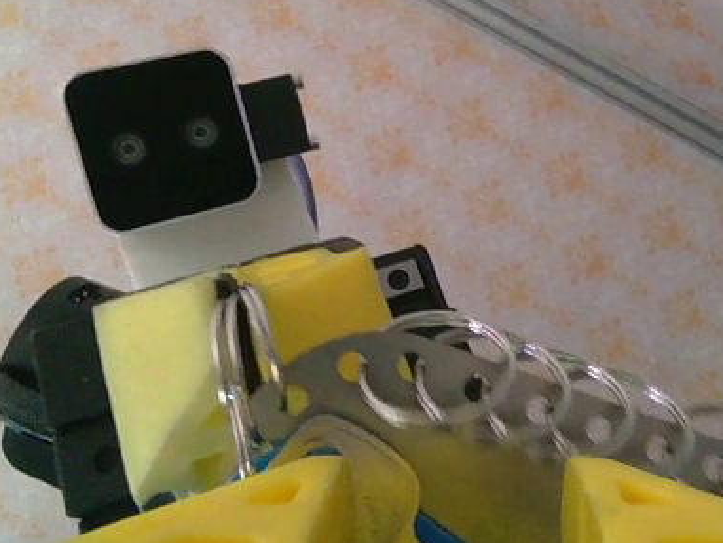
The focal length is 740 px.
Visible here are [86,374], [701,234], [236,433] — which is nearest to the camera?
[236,433]

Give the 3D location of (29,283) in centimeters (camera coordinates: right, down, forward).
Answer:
(-33.0, 1.0, 79.3)

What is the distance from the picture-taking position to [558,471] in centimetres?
10.2

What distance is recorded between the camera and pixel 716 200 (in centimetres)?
78.3

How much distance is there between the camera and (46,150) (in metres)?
0.800

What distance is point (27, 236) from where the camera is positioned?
0.796 m

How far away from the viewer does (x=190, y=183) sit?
195 millimetres

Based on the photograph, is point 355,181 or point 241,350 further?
point 355,181

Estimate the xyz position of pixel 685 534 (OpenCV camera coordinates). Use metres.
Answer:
(0.031, 0.025, 0.069)

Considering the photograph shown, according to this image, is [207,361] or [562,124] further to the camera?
[562,124]

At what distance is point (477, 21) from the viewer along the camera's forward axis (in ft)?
2.587

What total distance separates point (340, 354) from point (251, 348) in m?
0.013

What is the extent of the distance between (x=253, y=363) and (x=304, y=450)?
15 millimetres

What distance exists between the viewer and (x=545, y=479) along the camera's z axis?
0.102m

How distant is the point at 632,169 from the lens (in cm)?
78.7

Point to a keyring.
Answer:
(602, 416)

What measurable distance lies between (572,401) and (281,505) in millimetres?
43

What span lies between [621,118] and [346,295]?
2.438 ft
